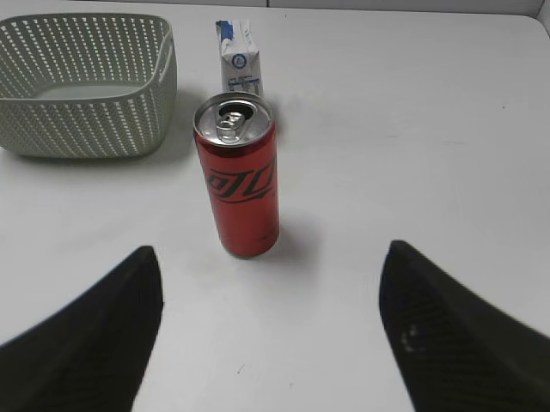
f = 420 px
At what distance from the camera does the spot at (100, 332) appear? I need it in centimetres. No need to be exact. Close to 8 centimetres.
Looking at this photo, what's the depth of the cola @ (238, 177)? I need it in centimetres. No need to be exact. Depth: 28 centimetres.
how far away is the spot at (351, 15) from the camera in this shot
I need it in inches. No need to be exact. 26 inches, roughly.
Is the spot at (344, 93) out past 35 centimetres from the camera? Yes.
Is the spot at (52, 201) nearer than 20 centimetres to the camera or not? No.
